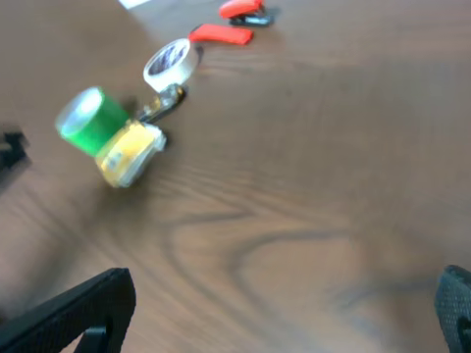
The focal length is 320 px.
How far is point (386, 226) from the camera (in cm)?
21.5
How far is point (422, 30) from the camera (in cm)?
30.2
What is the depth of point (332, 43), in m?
0.358
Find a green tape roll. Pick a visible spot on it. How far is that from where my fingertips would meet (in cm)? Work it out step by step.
Where the fingertips would meet: pixel (281, 292), depth ≈ 9.5 cm
Green tape roll: pixel (92, 118), depth ≈ 44.5 cm
Forward = object depth - fingertip depth = 44.5 - 9.5 = 35.0 cm
Right of the fingertips ≈ -26.7 cm
Down from the fingertips ≈ -11.5 cm
Distance = √(forward² + right² + down²) = √(35.0² + (-26.7)² + (-11.5)²) = 45.5 cm
